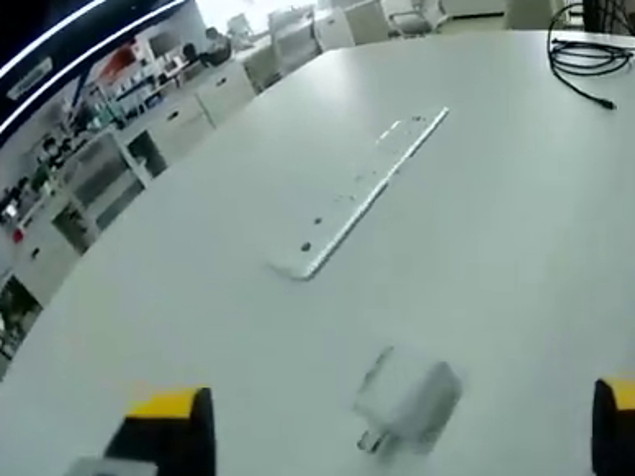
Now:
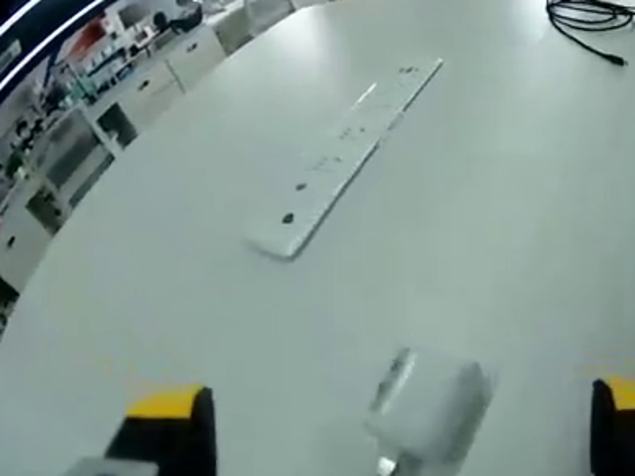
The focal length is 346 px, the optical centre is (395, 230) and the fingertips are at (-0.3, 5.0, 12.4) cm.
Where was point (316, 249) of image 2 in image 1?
[328, 272]
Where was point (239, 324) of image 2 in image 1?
[256, 333]
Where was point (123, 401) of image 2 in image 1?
[127, 403]
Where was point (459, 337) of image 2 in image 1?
[452, 344]
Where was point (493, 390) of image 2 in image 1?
[464, 384]
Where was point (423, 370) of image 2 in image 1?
[400, 364]
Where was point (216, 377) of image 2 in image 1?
[223, 383]
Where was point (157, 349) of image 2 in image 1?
[176, 356]
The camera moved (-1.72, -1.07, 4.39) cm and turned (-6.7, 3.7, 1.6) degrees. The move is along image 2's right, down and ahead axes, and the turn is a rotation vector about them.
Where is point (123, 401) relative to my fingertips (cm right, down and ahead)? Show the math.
In image 1: (127, 403)
Lens distortion: too large to triangulate
Depth by eye ~ 18.7 cm
Right of the camera ~ -21.9 cm
Down from the camera ~ 13.8 cm
From the fingertips = (right, down, depth) - fingertips = (-21.9, 13.8, 18.7) - (-0.3, 5.0, 12.4) = (-21.6, 8.8, 6.3) cm
Between the fingers? no
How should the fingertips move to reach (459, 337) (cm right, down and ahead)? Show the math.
In image 1: (452, 344)
Lens distortion: small
Corrected for the turn = (452, 344) rotated by (6.7, -3.7, -1.6) degrees = (430, 299)
Disparity in y = 299 - 337 = -38 px
Pixels from centre = 299 - 230 = 69 px
Depth = (focal length * move down - pixels from centre * move ahead) / disparity = (346 * (-1.07) - 69 * 4.39) / (-38) = (-370.22 - 302.91) / (-38) = -673.13 / (-38) = 17.7 cm
Right of the camera ~ 3.4 cm
Down from the camera ~ 5.8 cm
From the fingertips = (right, down, depth) - fingertips = (3.4, 5.8, 17.7) - (-0.3, 5.0, 12.4) = (3.7, 0.8, 5.3) cm
Between the fingers? no
